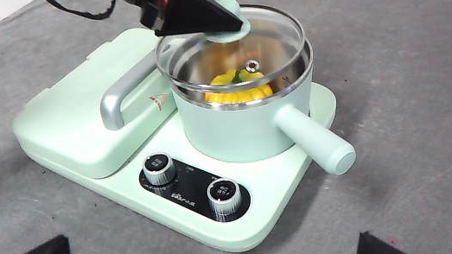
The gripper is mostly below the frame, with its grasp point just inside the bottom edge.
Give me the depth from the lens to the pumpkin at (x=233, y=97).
Approximately 14.8 in

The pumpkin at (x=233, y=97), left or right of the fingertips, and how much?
Right 0.8 in

